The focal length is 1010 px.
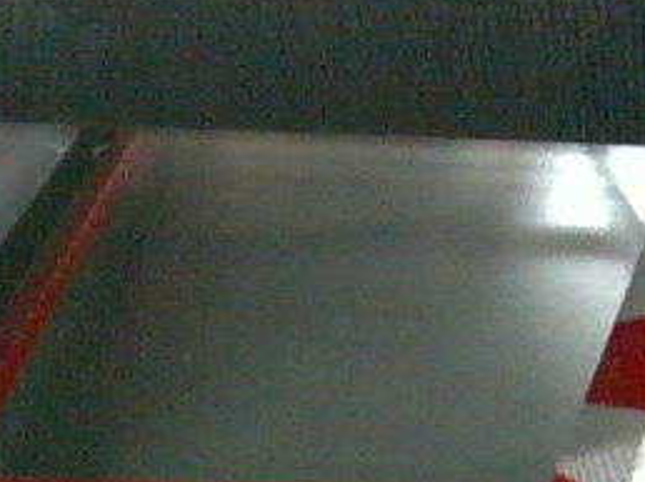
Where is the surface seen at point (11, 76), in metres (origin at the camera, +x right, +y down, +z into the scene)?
(-0.049, -0.025, 0.165)

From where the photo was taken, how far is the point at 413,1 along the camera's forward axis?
15.1 centimetres

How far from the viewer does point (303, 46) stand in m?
0.157

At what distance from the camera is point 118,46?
0.523 feet

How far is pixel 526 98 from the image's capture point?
16.1cm

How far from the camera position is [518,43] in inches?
6.06

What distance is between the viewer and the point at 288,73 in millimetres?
160

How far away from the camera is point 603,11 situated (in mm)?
151

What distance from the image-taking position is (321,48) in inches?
6.16

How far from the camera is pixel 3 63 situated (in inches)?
6.44
